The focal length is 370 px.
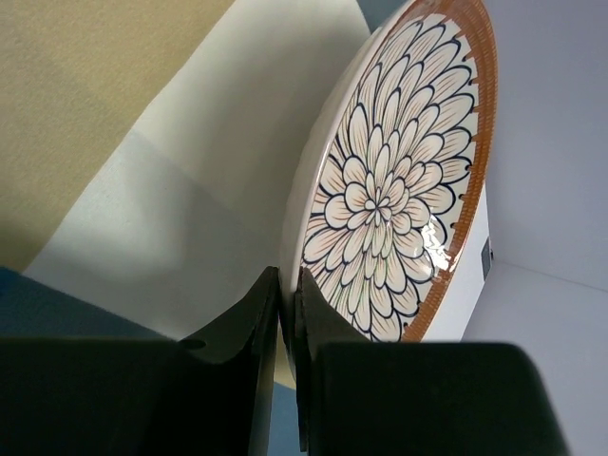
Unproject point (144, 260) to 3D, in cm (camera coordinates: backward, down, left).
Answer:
(-14.7, 1.1, 6.3)

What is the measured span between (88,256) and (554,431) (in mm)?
139

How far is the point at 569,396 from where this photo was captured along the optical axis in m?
0.573

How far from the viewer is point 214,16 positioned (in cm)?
14.2

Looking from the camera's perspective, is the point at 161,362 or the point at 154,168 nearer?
the point at 161,362

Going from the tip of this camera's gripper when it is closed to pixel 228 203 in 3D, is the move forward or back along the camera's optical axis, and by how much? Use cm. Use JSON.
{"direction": "forward", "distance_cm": 2.3}

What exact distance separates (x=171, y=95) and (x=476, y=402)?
14.0 centimetres

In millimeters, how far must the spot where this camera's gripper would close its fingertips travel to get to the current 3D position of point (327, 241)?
48

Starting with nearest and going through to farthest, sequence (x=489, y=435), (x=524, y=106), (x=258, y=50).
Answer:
(x=489, y=435)
(x=258, y=50)
(x=524, y=106)

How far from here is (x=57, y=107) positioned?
11.1cm

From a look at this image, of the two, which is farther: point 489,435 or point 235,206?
point 235,206

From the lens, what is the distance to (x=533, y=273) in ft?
2.225

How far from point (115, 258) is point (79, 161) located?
37 mm

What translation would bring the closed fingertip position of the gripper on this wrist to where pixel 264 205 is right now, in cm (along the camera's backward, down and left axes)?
(-4.1, -3.1, 1.4)

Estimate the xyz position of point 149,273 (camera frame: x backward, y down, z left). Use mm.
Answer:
(-150, 16, 62)

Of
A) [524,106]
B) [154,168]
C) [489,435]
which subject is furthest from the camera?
[524,106]

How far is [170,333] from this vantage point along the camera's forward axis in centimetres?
16.6

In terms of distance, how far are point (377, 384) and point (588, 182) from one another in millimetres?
530

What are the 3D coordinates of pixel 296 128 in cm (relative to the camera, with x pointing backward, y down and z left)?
(-19.5, -5.5, 0.4)

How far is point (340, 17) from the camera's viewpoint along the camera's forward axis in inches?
7.83

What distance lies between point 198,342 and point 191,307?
0.340ft

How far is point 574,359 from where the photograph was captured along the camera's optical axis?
0.594 metres

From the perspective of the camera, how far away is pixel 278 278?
12.8cm

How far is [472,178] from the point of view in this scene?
25.9cm

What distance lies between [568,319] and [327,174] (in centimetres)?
65.0

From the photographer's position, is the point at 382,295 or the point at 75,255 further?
the point at 382,295

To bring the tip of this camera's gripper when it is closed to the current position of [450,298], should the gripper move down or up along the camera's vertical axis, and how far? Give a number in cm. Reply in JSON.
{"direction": "down", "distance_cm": 7.4}
